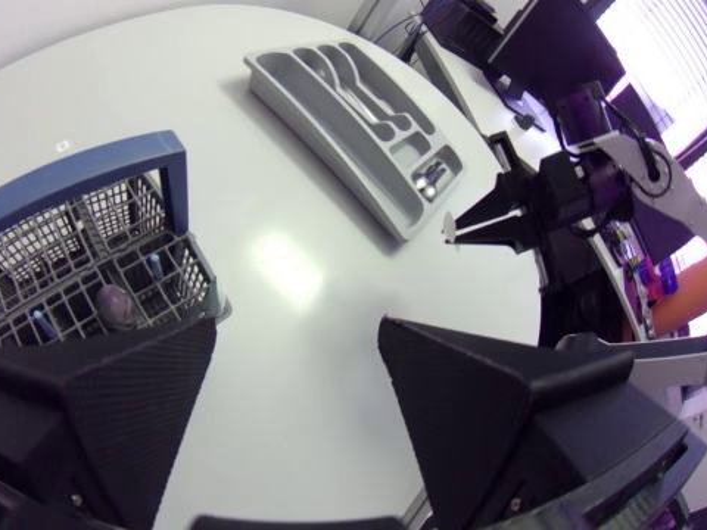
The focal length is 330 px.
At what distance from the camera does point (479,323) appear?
About 50.2 cm

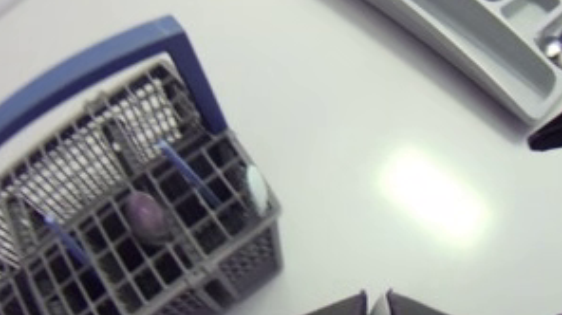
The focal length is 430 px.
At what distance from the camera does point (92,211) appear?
About 24.1 cm

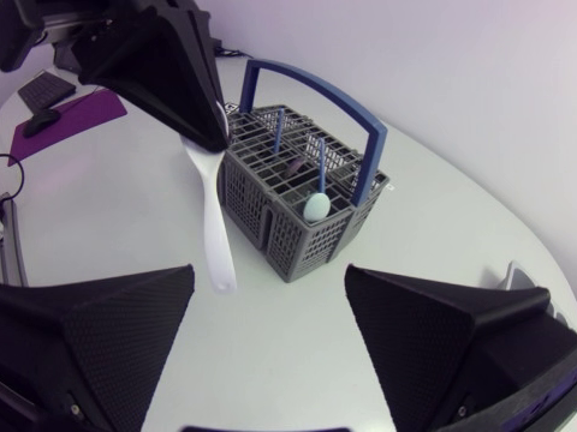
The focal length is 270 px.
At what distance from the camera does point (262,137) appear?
About 34.7 cm

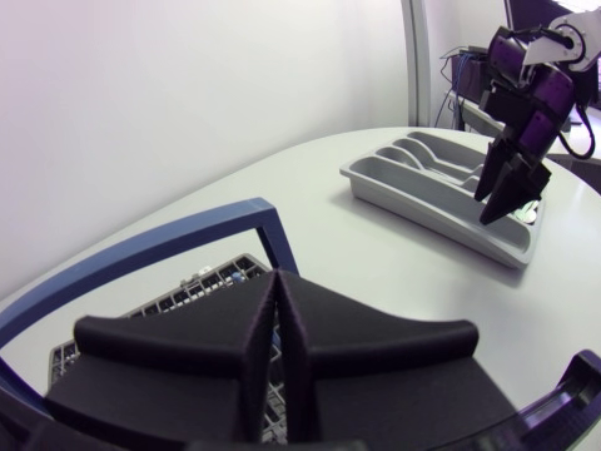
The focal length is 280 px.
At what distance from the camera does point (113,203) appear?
About 51.5 cm

